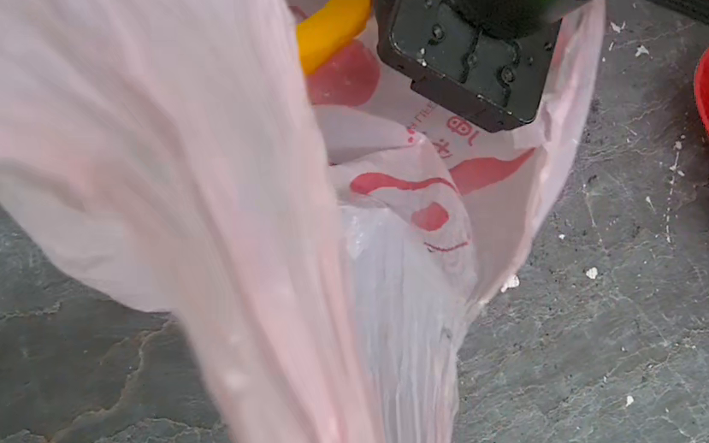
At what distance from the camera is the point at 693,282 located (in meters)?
0.338

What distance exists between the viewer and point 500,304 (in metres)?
0.329

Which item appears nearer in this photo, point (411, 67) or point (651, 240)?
point (411, 67)

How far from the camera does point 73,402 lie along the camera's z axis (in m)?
0.302

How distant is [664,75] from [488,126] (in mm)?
247

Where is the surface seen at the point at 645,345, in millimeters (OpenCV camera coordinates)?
(172, 68, 322)

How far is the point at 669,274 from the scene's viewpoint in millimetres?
340

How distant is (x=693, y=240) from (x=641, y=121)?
84mm

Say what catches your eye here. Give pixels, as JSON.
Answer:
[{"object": "pale-pink bag", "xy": [109, 84]}]

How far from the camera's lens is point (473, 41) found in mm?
210

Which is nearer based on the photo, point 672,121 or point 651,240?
point 651,240

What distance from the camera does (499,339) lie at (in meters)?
0.321

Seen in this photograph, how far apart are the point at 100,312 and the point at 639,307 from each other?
1.013 ft

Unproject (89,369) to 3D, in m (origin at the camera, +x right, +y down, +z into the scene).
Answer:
(-0.138, 0.074, 0.309)

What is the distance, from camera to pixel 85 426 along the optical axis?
0.298 meters

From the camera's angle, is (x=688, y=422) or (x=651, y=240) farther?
(x=651, y=240)

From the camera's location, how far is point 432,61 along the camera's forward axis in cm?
20.4

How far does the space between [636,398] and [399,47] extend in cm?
23.5
